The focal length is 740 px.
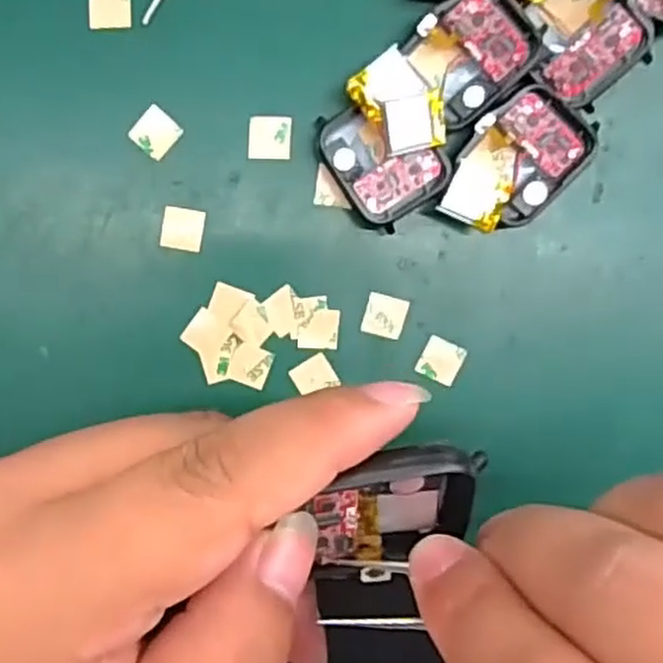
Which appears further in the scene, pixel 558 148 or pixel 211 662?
pixel 558 148

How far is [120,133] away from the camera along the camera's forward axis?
272mm

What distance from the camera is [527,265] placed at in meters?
0.302

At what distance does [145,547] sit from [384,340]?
186 millimetres

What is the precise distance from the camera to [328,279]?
0.950ft

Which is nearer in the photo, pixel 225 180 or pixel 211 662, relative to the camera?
pixel 211 662

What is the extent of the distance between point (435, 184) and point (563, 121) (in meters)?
0.048

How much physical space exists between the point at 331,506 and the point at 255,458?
0.102 feet

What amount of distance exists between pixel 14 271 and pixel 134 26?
102mm

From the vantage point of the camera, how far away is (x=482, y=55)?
28.1 cm

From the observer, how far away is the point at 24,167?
0.268m

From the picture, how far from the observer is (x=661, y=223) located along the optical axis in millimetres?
308

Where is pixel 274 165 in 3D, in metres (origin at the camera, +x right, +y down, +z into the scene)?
(-0.024, -0.063, 0.284)

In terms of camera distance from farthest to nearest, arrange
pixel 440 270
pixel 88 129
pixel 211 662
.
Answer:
pixel 440 270, pixel 88 129, pixel 211 662

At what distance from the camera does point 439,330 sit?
0.299 m

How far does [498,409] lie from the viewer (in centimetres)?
30.3

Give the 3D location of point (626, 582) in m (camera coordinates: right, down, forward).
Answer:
(0.044, 0.039, 0.125)

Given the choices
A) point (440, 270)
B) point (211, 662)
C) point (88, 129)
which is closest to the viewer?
point (211, 662)

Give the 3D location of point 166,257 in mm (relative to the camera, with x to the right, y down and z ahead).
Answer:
(-65, -28, 279)

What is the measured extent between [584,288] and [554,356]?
0.028 m

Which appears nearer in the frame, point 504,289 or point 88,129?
point 88,129

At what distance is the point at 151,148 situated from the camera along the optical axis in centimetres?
27.4

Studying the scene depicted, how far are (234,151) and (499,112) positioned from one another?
95mm
